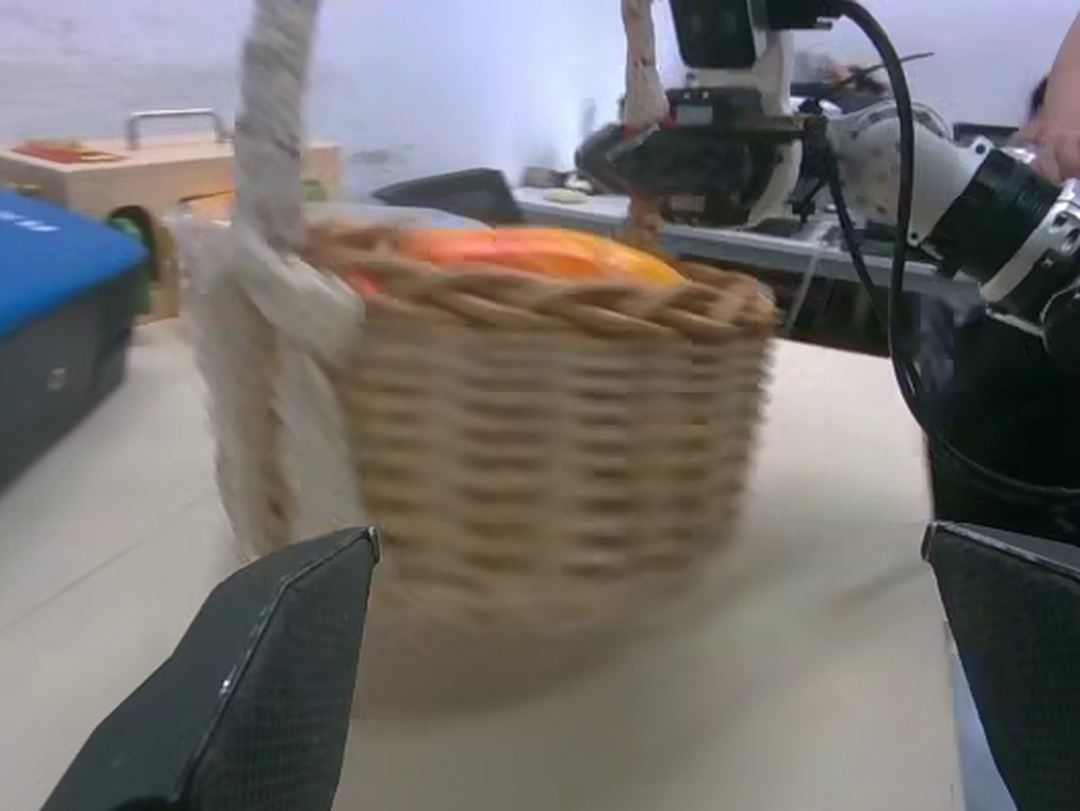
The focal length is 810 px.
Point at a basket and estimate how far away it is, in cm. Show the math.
Position in the image: (542, 438)
Edges: (196, 271), (760, 405)
Size in pixels = sqrt((760 - 196)**2 + (405 - 271)**2) = 580 px
Physical size ~ 16.9 cm
Distance = focal length * physical size / size in pixels = 810 * 16.9 / 580 = 23.6 cm
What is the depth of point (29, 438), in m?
0.421
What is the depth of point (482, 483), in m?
0.225
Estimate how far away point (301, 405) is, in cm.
21.5
